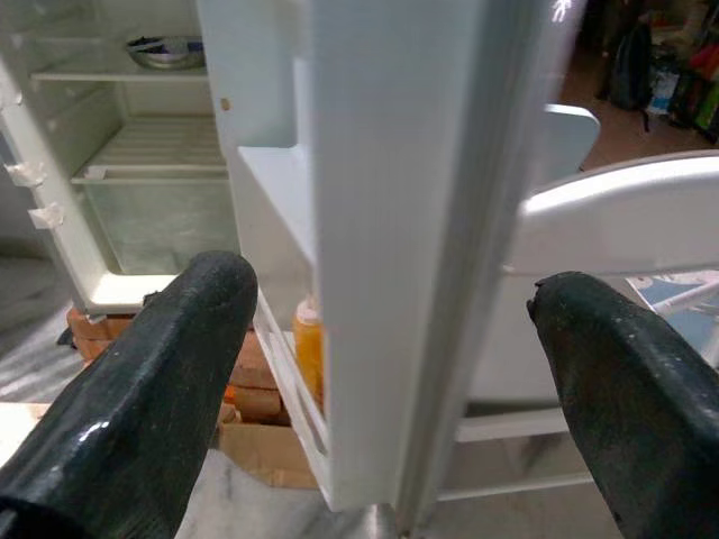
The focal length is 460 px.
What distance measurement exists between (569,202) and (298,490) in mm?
765

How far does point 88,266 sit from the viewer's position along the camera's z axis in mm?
853

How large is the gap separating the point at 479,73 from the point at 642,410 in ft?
0.62

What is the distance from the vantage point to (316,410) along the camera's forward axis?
0.53m

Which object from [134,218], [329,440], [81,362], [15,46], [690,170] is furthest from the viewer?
[81,362]

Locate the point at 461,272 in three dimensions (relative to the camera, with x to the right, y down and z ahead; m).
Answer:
(0.066, 0.005, 0.292)

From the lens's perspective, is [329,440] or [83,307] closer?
[329,440]

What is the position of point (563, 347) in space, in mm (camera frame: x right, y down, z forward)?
(41, 16, 89)

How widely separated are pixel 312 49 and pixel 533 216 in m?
0.17

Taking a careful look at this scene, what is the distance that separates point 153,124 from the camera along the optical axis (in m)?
0.93

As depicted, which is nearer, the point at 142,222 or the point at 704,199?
the point at 704,199

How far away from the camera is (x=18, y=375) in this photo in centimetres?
104.1

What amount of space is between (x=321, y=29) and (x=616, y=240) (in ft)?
0.78

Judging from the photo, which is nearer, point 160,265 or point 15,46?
point 15,46

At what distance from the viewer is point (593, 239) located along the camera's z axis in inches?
11.97

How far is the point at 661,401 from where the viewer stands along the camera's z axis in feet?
0.20

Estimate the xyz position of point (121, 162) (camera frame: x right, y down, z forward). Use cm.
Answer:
(-42.8, -18.5, 81.2)

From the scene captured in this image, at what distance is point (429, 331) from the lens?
1.112 ft

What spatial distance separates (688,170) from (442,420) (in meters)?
0.26

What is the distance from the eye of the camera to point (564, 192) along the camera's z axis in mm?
277

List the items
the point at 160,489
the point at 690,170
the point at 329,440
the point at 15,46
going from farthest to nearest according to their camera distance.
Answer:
the point at 15,46
the point at 329,440
the point at 690,170
the point at 160,489

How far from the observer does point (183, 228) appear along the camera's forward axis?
0.87m
